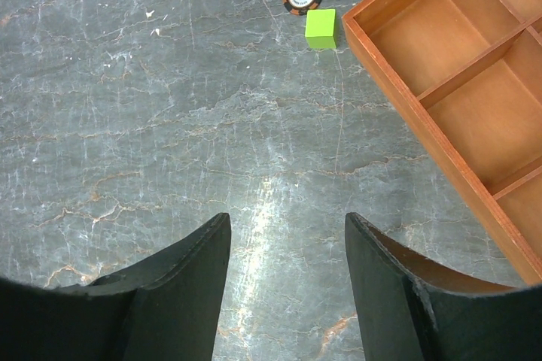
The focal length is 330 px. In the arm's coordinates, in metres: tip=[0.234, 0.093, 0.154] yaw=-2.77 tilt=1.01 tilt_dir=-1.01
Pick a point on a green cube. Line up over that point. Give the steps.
Green cube: at (321, 18)
Going straight down, the gripper lands at: (335, 215)
Gap right in the picture ≈ -0.005 m
Gap up in the picture ≈ 0.169 m
Picture right, in the arm's axes = (cos(yaw), sin(yaw)) = (cos(-2.77), sin(-2.77)) = (-0.932, -0.363)
Picture up, in the arm's axes = (-sin(yaw), cos(yaw)) = (0.363, -0.932)
Move = gap right × picture right + gap up × picture up = -0.005 × (-0.932, -0.363) + 0.169 × (0.363, -0.932) = (0.066, -0.156) m
New position = tip + move = (0.234, 0.093) + (0.066, -0.156) = (0.300, -0.063) m
Length of the move = √(0.066² + (-0.156)²) = 0.169 m
Lined up before moving (within 0.02 m)? 0.169 ≥ 0.02, so no
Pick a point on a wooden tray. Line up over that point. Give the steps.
Wooden tray: at (485, 108)
Going straight down, the gripper lands at: (335, 215)
Gap right in the picture ≈ 0.124 m
Gap up in the picture ≈ 0.086 m
Picture right, in the arm's axes = (cos(yaw), sin(yaw)) = (cos(-2.77), sin(-2.77)) = (-0.932, -0.363)
Picture up, in the arm's axes = (-sin(yaw), cos(yaw)) = (0.363, -0.932)
Move = gap right × picture right + gap up × picture up = 0.124 × (-0.932, -0.363) + 0.086 × (0.363, -0.932) = (-0.084, -0.125) m
New position = tip + move = (0.234, 0.093) + (-0.084, -0.125) = (0.150, -0.032) m
Length of the move = √((-0.084)² + (-0.125)²) = 0.151 m
Lined up before moving (within 0.02 m)? 0.151 ≥ 0.02, so no
